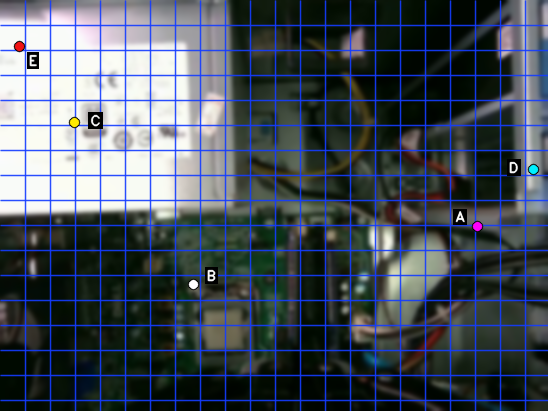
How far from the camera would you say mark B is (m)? 0.265 m
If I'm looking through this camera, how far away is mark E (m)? 0.123 m
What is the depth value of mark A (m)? 0.150 m
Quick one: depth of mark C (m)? 0.124 m
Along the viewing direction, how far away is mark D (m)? 0.123 m
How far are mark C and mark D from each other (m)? 0.170 m
